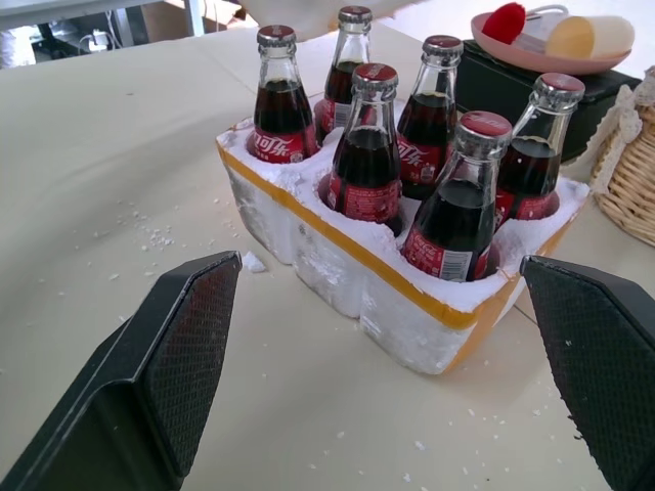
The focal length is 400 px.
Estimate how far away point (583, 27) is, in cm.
45.6
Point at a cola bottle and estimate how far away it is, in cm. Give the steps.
Pixel: (448, 239)
Edges: (437, 277), (500, 117)
Apparent span = √((500 − 437)² + (277 − 117)²) = 172 px
True span ≈ 9.2 cm
Distance from the camera = focal length × true span ÷ apparent span = 400 × 9.2 ÷ 172 = 21.4 cm
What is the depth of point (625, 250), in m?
0.392
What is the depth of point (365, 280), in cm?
25.9
